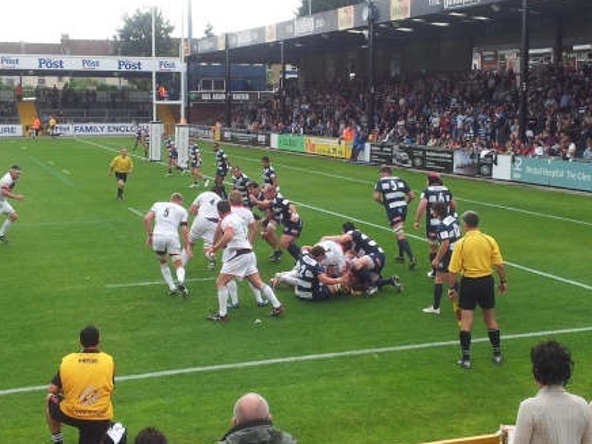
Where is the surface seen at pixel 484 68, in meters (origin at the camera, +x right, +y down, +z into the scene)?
(10.79, -8.81, 50.05)

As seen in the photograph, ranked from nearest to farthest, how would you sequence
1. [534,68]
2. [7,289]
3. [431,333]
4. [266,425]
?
[266,425]
[431,333]
[7,289]
[534,68]

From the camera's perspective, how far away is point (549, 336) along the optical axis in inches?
495

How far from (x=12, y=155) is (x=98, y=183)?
671 inches

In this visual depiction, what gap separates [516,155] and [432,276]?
17926mm

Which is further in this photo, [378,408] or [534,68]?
[534,68]

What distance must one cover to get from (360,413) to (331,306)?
4.96 m

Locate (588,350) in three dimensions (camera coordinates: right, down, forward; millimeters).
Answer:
(3929, 1731, 11815)

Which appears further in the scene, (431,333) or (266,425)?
(431,333)

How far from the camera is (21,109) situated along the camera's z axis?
7830 centimetres

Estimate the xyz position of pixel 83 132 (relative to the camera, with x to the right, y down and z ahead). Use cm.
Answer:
(-1824, -770, 7428)

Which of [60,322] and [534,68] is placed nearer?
[60,322]

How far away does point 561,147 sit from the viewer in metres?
32.5

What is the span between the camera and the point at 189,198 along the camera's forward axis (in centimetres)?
2885

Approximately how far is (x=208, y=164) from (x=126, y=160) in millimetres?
13569

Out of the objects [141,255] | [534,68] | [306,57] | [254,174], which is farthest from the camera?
[306,57]

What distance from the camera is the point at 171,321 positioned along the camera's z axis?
13.5m

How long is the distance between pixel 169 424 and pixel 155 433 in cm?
395

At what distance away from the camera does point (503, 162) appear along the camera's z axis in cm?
3349

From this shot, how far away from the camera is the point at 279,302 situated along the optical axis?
13.8 meters

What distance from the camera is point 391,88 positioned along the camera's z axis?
181ft

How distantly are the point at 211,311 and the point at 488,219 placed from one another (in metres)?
11.8

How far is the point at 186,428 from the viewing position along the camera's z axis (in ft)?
29.7
